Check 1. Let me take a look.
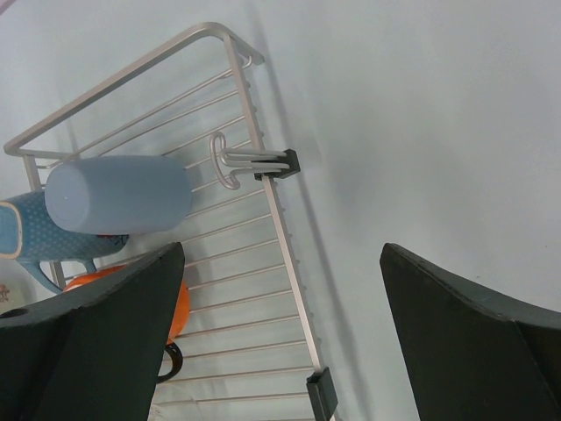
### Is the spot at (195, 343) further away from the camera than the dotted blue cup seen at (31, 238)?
Yes

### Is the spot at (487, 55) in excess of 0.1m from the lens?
Yes

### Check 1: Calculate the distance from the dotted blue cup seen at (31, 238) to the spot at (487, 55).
About 0.414m

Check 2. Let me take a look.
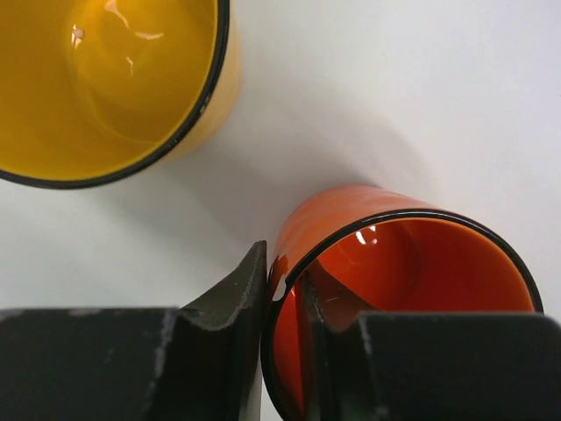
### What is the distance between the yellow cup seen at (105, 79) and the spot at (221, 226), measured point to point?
About 0.088m

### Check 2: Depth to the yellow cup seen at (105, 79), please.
About 0.158m

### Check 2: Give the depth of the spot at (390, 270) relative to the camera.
About 0.174m

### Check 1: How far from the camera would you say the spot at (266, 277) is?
About 0.363m

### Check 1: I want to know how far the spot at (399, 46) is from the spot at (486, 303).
About 0.283m

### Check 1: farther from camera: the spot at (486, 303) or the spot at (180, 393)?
The spot at (180, 393)

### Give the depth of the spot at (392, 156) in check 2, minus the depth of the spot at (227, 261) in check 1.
-0.205m

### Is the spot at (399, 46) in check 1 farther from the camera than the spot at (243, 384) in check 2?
Yes

